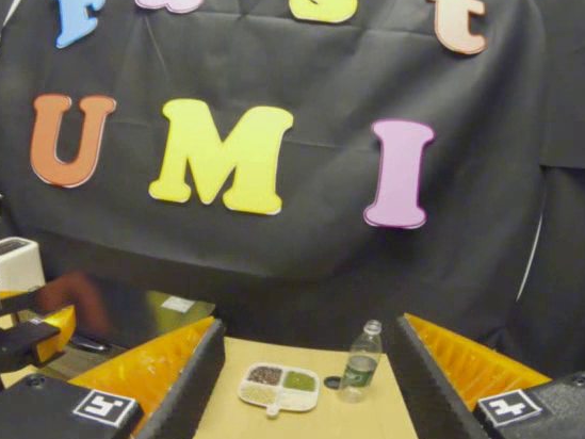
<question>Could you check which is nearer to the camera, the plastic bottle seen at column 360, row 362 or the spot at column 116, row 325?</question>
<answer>The spot at column 116, row 325.</answer>
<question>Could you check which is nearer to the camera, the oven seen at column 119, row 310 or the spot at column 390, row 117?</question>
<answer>The oven seen at column 119, row 310.</answer>
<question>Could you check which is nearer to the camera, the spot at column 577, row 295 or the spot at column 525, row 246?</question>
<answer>The spot at column 577, row 295.</answer>
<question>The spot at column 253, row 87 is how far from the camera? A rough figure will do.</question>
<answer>775 millimetres.</answer>
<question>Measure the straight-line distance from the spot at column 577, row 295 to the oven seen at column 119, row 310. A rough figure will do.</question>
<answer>986 millimetres.</answer>
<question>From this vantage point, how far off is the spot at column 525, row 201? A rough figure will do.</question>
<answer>784 millimetres.</answer>
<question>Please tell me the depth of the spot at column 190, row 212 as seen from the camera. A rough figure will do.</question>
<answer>826 millimetres.</answer>
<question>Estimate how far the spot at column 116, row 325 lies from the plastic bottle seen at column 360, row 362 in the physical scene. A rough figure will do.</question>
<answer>431 millimetres.</answer>
